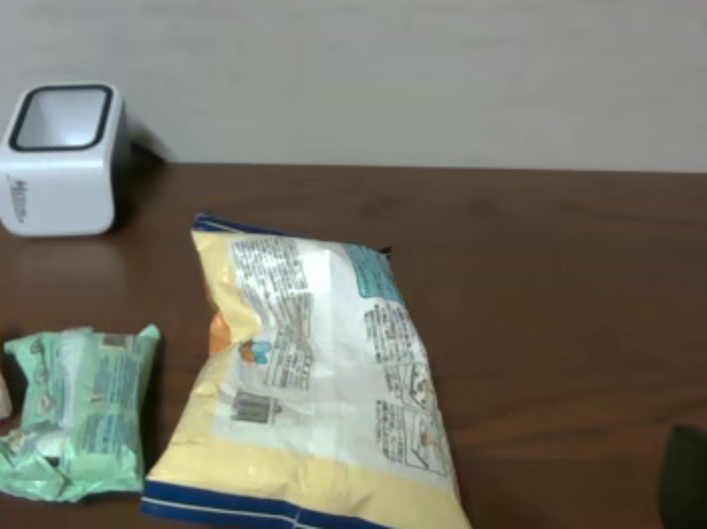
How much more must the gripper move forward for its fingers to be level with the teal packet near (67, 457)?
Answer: 14.4cm
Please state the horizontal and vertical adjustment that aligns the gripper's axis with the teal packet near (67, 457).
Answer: left: 10.4cm and down: 11.9cm
